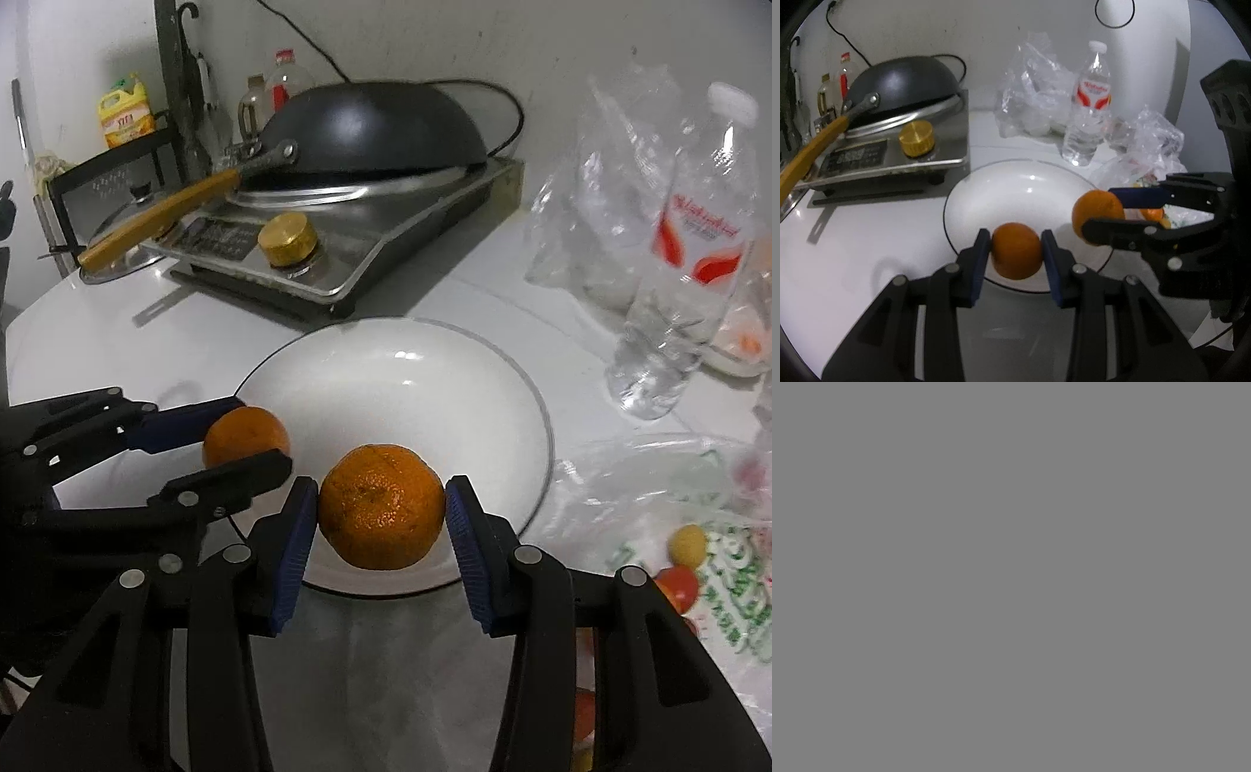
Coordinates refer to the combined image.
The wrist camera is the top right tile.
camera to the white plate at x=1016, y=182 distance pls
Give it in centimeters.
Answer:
23.5
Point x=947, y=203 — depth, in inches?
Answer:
6.7
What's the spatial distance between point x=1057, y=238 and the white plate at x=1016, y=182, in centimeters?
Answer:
9.2
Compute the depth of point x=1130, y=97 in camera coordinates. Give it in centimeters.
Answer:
59.3
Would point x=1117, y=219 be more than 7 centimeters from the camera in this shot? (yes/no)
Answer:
Yes.
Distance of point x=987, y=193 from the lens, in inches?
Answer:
8.5
